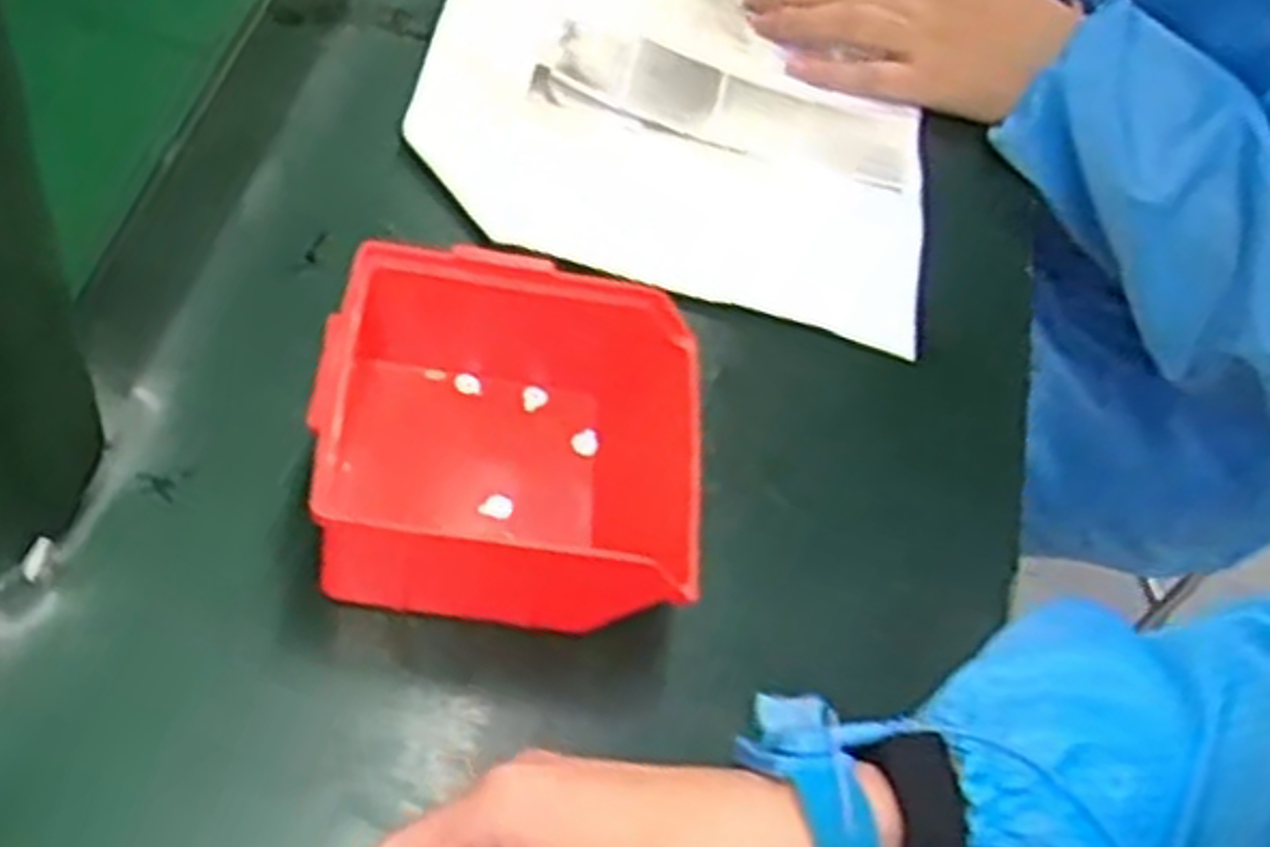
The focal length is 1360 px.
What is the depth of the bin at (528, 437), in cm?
50.4
